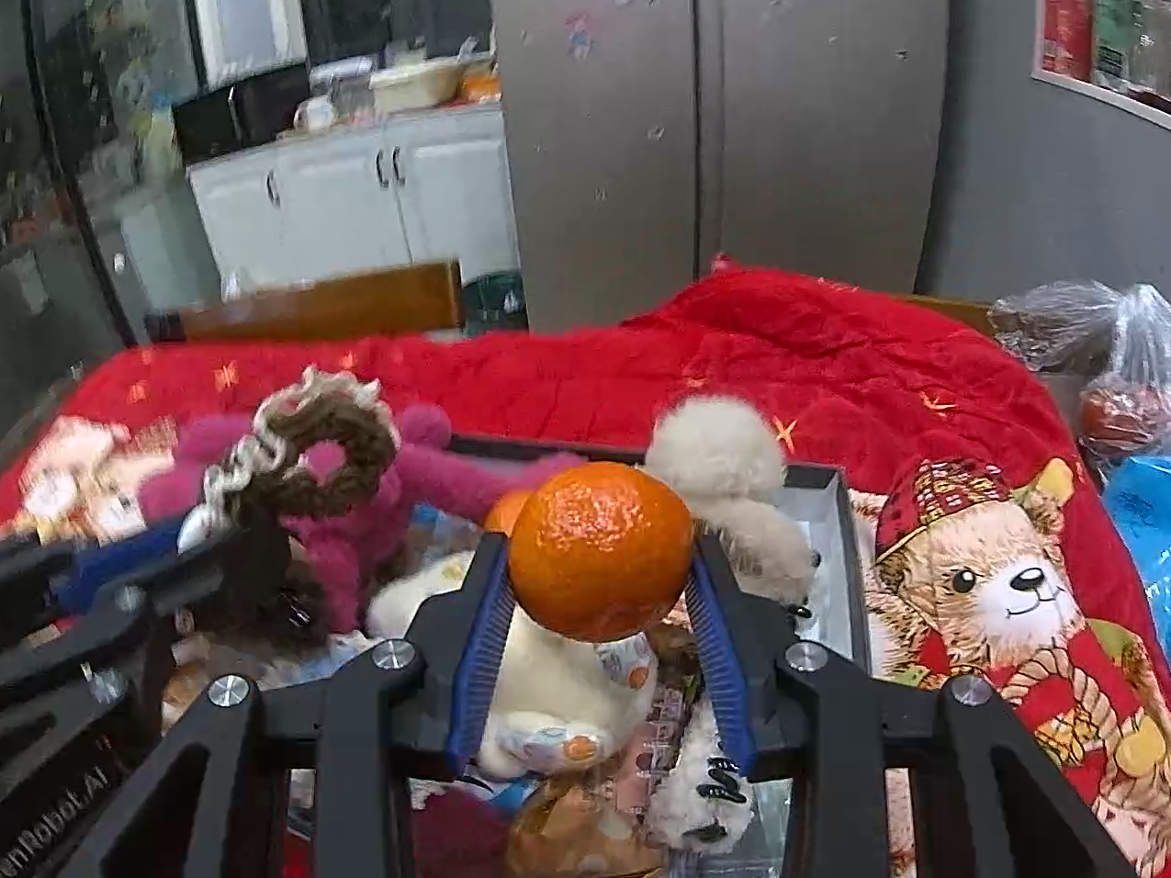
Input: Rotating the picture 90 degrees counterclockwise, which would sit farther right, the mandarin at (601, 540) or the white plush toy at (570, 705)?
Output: the white plush toy
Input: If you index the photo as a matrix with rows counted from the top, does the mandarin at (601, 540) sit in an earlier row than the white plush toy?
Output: yes
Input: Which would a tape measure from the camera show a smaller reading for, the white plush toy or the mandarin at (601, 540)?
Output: the mandarin
